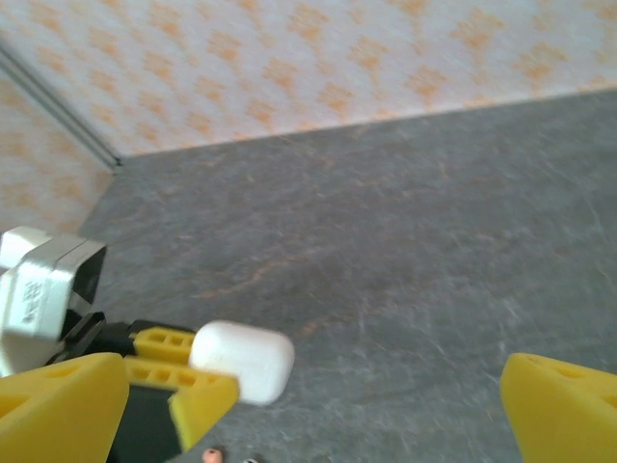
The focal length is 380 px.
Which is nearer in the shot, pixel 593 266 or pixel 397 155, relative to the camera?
pixel 593 266

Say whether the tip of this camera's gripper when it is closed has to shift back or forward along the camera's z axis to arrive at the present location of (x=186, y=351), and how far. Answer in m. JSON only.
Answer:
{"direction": "forward", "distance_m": 0.128}

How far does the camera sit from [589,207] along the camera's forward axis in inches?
15.25

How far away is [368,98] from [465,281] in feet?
1.104

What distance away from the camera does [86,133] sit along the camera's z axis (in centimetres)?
81.8

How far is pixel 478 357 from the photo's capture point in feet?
1.130

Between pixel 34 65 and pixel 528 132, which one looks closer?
pixel 528 132

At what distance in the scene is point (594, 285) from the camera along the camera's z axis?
34.3cm

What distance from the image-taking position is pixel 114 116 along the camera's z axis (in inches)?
30.63

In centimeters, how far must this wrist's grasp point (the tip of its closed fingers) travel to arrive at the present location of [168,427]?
13.6

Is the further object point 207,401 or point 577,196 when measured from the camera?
point 577,196

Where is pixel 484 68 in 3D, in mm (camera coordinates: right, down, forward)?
(235, -219, 510)

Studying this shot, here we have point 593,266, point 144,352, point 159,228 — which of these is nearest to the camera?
point 144,352

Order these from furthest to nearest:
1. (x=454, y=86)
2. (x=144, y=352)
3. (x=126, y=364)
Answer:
(x=454, y=86) → (x=144, y=352) → (x=126, y=364)

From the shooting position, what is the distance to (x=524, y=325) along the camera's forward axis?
0.345 meters

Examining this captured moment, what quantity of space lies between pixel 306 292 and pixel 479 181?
0.250 meters

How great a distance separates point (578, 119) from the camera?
0.456 m

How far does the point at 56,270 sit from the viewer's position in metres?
0.168

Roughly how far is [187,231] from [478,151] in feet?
1.461

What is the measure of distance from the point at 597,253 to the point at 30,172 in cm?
92.5

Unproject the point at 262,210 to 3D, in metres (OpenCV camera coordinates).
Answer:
(-0.075, -0.026, 0.569)

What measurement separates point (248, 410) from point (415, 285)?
0.223m

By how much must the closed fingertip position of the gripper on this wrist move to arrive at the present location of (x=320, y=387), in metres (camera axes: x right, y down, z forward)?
(0.008, 0.126, 0.289)

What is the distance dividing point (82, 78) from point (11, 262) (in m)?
0.660

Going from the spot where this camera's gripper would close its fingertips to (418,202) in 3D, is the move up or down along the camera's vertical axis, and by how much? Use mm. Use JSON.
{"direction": "up", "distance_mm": 68}

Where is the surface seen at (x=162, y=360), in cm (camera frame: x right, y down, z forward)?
(-8.7, 7.7, 21.8)

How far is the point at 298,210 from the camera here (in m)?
0.541
